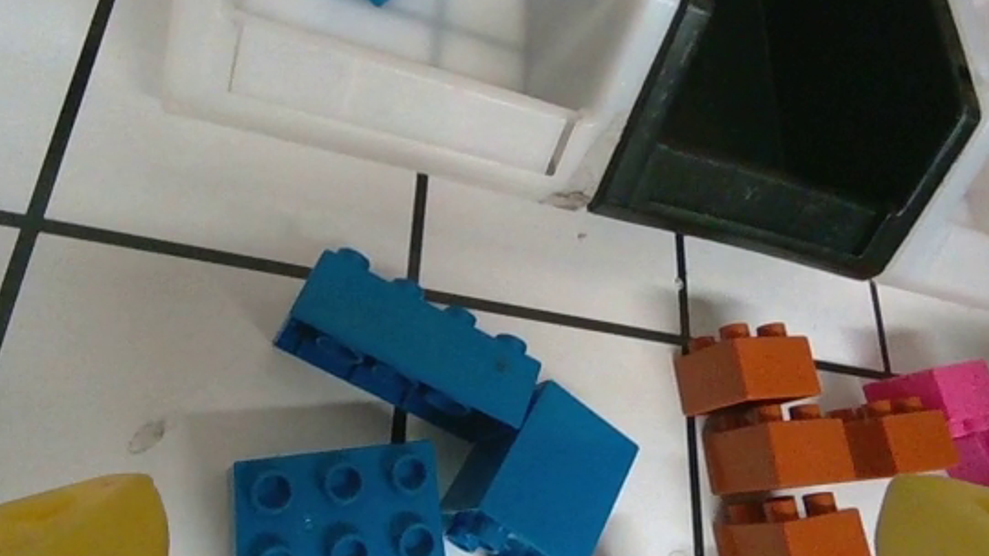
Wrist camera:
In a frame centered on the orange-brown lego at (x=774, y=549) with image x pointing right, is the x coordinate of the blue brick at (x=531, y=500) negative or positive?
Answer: negative
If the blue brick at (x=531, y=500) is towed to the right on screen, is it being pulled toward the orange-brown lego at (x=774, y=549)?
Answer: yes
